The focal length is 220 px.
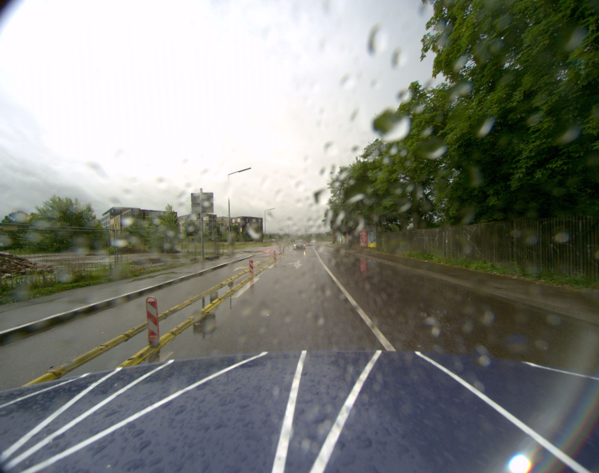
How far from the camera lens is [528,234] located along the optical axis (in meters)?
7.45

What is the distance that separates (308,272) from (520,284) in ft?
24.9

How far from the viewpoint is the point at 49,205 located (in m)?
34.3

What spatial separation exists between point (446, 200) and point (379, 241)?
45.1 ft

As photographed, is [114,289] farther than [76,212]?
No

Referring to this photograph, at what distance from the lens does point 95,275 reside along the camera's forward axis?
28.2 ft

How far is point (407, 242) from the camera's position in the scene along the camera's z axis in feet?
54.5

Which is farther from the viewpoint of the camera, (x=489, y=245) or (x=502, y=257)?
(x=489, y=245)

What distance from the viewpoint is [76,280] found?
777 cm

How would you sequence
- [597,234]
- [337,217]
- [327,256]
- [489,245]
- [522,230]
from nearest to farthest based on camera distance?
[597,234] < [522,230] < [489,245] < [327,256] < [337,217]

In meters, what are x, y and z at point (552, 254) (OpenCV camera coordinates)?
(7.92, 0.57, 6.70)

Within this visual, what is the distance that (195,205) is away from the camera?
52.8 ft

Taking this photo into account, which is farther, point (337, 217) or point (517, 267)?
point (337, 217)

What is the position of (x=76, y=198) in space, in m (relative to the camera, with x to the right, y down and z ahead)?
(-34.48, -5.81, 35.28)

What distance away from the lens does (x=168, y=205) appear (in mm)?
29199

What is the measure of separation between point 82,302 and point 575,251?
45.7 ft

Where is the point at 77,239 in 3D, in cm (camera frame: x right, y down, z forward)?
(-3327, 50, 3418)

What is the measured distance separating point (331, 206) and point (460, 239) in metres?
21.2

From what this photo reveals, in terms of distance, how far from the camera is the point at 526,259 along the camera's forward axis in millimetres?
7423

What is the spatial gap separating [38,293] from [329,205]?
30402mm

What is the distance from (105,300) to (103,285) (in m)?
2.31

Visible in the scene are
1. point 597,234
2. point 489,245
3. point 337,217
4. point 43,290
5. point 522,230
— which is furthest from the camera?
point 337,217

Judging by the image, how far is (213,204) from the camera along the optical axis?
16036 millimetres
